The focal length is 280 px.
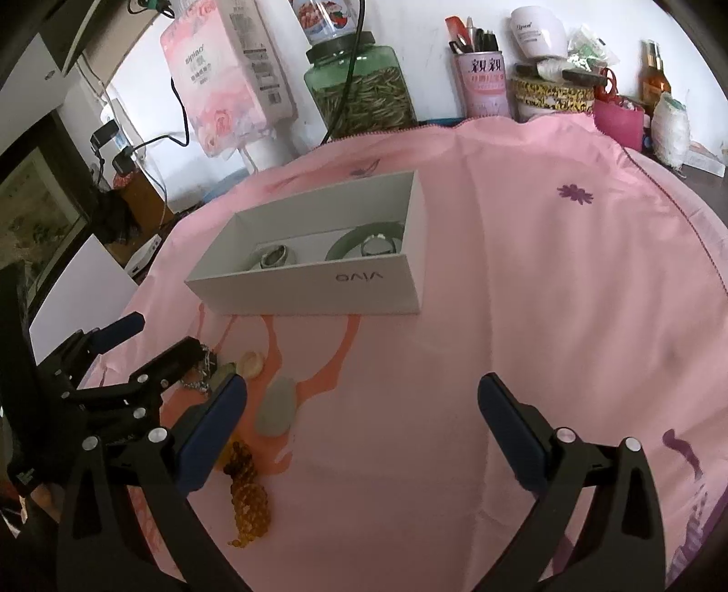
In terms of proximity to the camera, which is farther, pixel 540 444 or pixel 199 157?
pixel 199 157

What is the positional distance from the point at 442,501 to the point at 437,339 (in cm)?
8.5

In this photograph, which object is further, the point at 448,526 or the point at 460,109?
the point at 460,109

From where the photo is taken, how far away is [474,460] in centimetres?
10.1

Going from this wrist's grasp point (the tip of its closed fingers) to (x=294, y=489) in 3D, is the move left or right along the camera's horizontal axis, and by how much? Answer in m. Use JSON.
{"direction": "left", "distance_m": 0.036}

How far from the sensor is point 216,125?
29.2 cm

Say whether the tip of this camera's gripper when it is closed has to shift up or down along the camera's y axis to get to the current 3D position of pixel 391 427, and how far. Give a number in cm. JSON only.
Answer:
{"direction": "down", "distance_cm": 2.6}

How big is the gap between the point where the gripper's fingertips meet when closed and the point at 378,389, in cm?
1.8

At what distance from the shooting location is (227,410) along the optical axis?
8.7 cm

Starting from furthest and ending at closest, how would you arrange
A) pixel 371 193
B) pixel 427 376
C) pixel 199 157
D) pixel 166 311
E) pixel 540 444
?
pixel 199 157
pixel 166 311
pixel 371 193
pixel 427 376
pixel 540 444

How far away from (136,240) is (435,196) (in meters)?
2.665

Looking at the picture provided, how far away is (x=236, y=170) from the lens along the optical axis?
47.8 centimetres

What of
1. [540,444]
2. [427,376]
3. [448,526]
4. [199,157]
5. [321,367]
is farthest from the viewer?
[199,157]

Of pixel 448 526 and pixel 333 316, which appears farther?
pixel 333 316

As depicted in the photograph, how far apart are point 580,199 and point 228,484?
327 millimetres

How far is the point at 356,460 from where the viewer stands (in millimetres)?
119

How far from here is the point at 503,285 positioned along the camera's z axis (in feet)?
0.497

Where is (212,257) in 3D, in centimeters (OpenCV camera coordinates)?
(-13.6, -3.7, 22.8)

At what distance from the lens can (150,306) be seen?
0.304m

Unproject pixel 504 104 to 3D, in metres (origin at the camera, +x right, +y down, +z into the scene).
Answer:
(0.168, -0.227, 0.239)

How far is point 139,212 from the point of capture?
1677 mm

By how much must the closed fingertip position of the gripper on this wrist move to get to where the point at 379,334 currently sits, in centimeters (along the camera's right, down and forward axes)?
(0.9, -1.5, 3.3)

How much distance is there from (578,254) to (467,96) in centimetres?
24.2

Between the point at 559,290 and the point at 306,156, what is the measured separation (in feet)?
0.964

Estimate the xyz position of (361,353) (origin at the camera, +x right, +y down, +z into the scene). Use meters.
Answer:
(0.000, 0.032, 0.158)

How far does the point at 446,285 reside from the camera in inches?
6.59

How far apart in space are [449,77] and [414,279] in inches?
12.99
